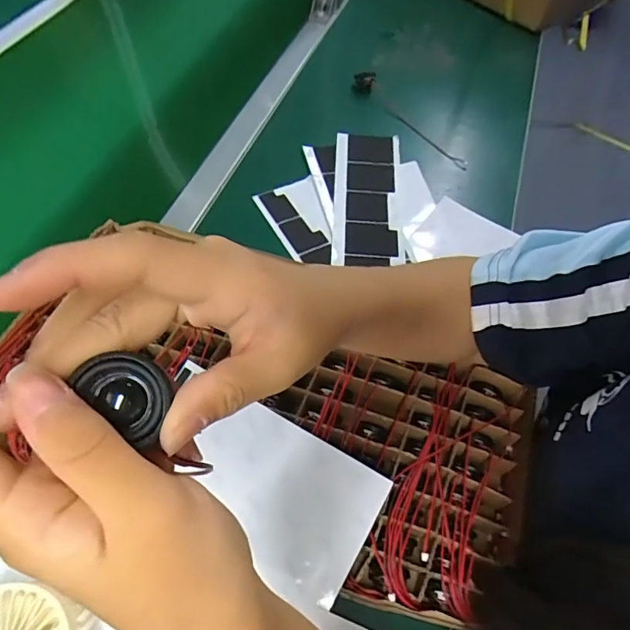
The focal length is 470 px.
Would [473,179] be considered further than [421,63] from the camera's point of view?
No

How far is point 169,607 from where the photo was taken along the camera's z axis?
0.447 feet

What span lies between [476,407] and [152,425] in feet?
1.047

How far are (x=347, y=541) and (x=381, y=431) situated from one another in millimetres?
94

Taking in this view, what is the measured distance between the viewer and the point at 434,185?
2.036ft

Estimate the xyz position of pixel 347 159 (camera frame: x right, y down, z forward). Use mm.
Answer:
(43, -199, 619)

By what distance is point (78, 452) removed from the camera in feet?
0.431

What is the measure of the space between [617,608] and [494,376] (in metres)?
0.210

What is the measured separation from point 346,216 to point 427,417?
0.266 metres

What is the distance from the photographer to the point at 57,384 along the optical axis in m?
0.139

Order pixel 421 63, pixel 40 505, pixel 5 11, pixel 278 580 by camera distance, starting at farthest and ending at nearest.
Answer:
1. pixel 5 11
2. pixel 421 63
3. pixel 278 580
4. pixel 40 505

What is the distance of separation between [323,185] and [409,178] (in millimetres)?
118

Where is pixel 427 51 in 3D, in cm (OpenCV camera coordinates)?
(19.5, -45.0, 82.8)

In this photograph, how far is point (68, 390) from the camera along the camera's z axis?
14.0cm

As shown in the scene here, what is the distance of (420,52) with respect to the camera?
32.47 inches

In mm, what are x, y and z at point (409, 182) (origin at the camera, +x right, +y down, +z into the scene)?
(122, -169, 613)

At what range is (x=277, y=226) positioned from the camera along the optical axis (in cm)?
55.4

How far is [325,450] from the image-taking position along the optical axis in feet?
1.120

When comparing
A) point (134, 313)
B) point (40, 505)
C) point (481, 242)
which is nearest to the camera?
point (40, 505)

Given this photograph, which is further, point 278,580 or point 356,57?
point 356,57

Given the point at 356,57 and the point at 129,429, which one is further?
the point at 356,57

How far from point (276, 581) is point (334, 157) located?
1.646ft

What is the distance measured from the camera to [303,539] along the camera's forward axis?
1.045ft
